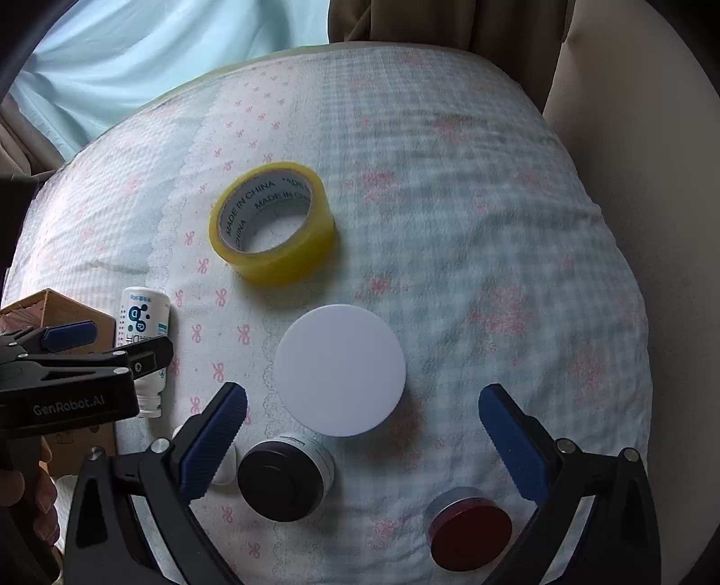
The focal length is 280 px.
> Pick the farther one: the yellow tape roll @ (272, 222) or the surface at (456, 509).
the yellow tape roll @ (272, 222)
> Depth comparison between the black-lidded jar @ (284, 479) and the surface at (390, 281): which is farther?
the surface at (390, 281)
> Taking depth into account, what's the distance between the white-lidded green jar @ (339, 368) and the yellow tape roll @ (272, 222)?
roughly 155 millimetres
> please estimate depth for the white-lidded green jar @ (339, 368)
roughly 137 millimetres
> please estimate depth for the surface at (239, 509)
roughly 161 millimetres
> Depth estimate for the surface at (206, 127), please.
roughly 284 millimetres
